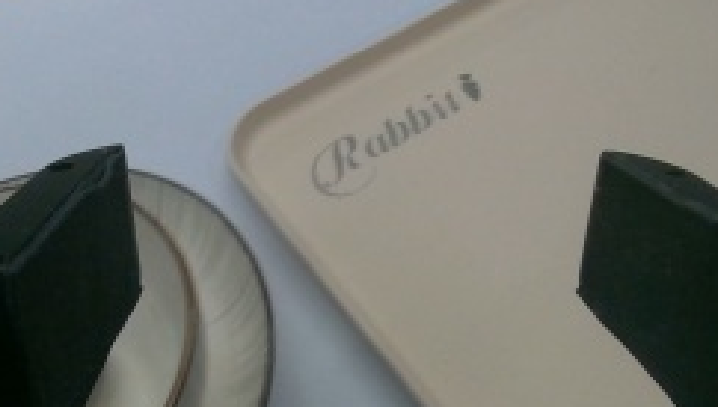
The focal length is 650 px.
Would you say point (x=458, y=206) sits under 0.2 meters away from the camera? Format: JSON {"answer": false}
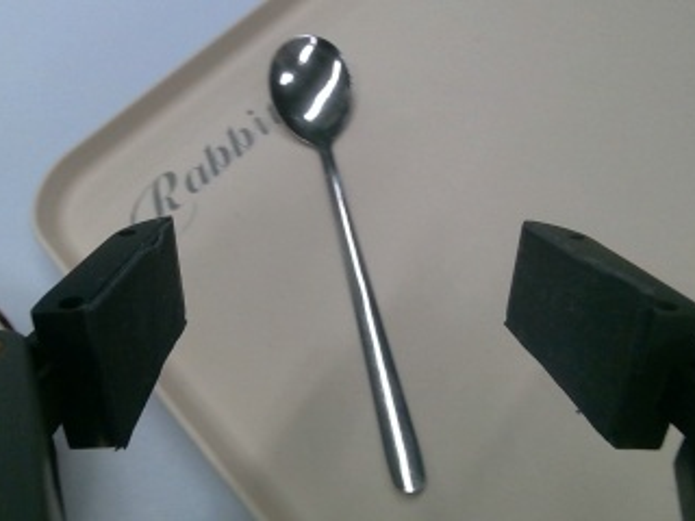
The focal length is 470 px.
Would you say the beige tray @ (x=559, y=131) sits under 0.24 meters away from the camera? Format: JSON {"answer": true}
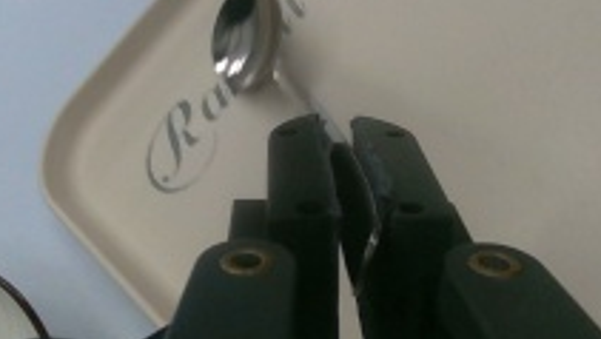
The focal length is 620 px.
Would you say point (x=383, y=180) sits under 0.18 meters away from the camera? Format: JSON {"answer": true}
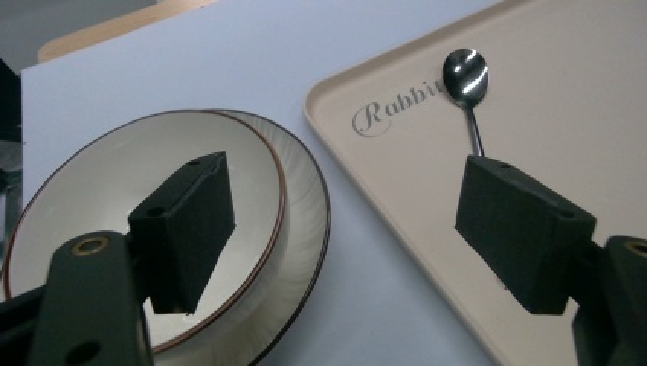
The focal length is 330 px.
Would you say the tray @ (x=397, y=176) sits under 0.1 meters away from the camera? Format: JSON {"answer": false}
